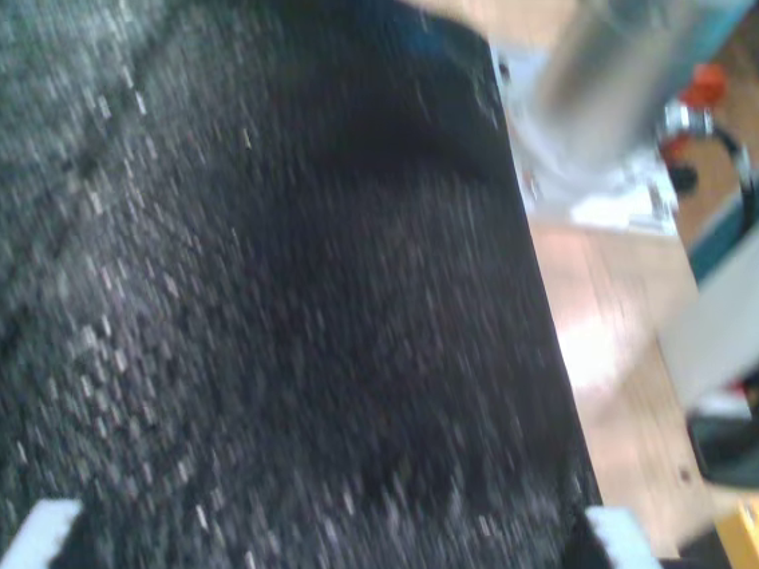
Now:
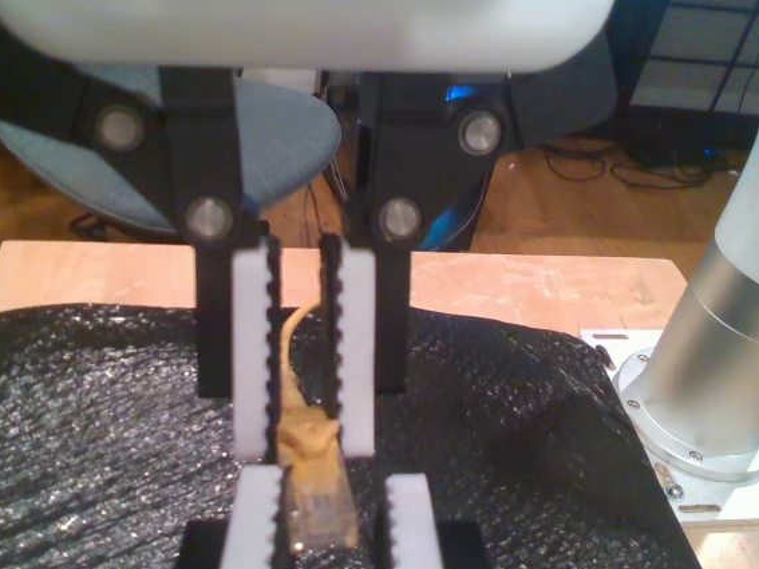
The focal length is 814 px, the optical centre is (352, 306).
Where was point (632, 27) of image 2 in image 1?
out of view
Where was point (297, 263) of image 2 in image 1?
out of view
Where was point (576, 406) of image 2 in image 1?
[452, 82]
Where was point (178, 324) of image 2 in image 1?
out of view
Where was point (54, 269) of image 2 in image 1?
out of view
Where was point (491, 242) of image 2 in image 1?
hidden
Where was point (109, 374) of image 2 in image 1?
out of view
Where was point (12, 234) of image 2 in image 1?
out of view
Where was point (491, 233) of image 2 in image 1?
hidden
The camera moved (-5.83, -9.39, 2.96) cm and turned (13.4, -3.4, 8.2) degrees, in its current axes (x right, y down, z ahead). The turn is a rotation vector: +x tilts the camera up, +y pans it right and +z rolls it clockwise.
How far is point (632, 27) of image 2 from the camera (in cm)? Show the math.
In image 1: out of view, so can't triangulate
Estimated depth ~ 279.2 cm
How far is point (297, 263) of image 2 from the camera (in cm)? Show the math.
In image 1: out of view, so can't triangulate
Estimated depth ~ 73.4 cm
